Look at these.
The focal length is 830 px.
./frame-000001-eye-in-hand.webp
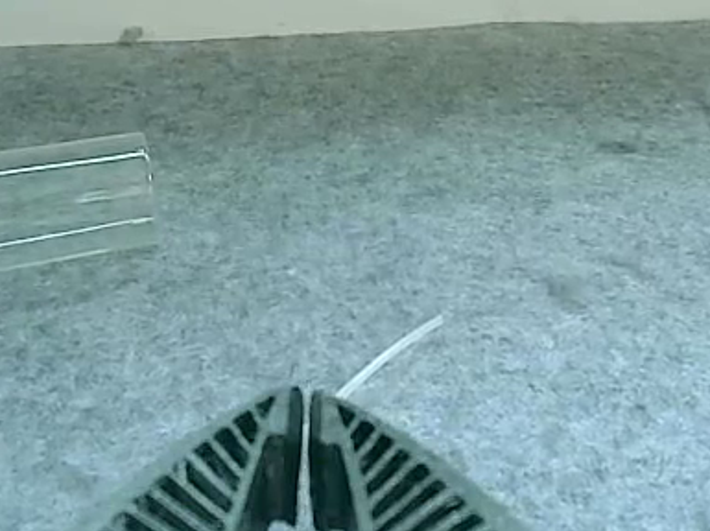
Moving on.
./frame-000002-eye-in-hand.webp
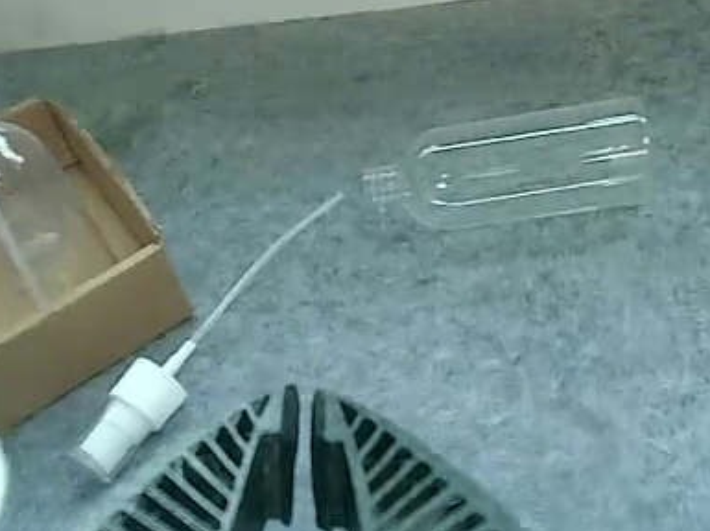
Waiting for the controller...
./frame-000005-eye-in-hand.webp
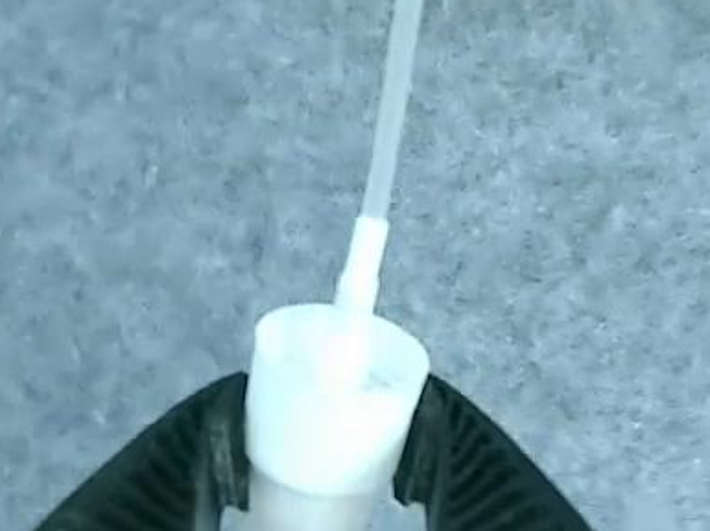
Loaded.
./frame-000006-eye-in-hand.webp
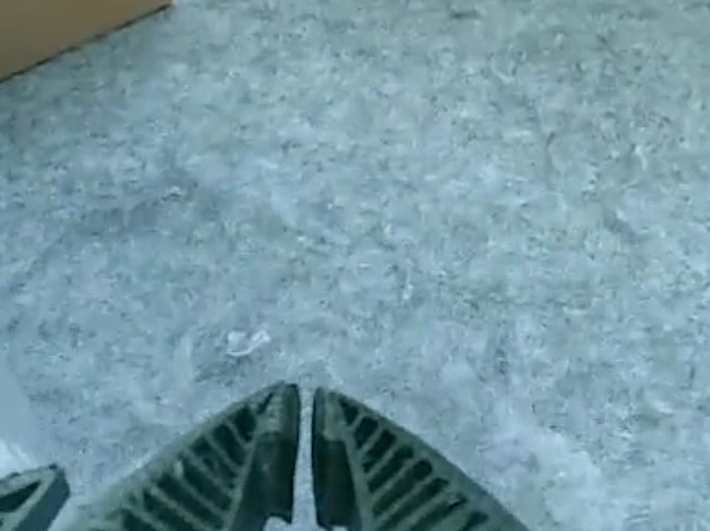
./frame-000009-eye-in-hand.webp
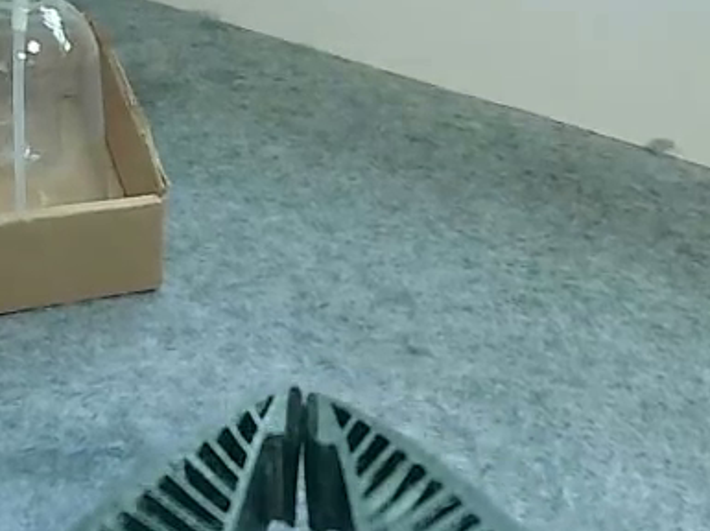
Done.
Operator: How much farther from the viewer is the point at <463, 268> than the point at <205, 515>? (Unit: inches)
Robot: 9.5
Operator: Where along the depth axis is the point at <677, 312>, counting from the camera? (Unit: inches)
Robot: 13.2
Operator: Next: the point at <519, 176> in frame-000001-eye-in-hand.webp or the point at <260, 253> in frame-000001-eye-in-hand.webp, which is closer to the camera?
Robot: point at <260, 253> in frame-000001-eye-in-hand.webp
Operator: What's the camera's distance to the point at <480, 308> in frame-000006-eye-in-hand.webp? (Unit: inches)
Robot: 8.9
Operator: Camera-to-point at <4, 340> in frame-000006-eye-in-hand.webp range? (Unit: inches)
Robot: 9.2
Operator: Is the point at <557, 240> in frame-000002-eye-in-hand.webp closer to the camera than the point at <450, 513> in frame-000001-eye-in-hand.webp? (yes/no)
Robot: no
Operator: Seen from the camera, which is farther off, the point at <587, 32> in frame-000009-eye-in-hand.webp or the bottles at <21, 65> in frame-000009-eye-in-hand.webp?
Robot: point at <587, 32> in frame-000009-eye-in-hand.webp
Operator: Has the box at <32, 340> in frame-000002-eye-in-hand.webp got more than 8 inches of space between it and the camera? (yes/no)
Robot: yes
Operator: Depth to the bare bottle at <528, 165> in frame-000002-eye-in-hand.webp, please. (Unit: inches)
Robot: 14.1
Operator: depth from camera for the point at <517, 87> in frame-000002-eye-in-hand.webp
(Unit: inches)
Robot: 15.7
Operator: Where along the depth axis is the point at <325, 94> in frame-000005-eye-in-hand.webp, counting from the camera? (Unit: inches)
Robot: 7.5
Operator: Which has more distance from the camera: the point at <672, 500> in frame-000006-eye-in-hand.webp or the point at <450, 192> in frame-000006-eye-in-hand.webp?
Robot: point at <450, 192> in frame-000006-eye-in-hand.webp
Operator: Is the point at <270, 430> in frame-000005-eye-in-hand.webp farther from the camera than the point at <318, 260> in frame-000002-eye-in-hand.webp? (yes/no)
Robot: no
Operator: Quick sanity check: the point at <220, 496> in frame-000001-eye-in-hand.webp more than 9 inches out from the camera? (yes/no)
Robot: no
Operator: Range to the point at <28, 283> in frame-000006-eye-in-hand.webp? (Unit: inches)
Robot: 9.4
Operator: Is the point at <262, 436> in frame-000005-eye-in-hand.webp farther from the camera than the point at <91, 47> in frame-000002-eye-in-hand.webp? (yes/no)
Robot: no
